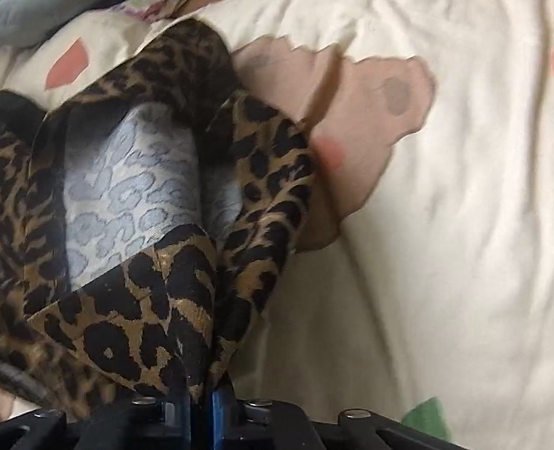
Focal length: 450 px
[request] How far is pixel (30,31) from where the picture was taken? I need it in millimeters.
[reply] Approx. 512 millimetres.
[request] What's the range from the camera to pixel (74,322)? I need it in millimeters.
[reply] Approx. 160 millimetres.
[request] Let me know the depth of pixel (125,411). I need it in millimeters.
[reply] Approx. 83 millimetres.
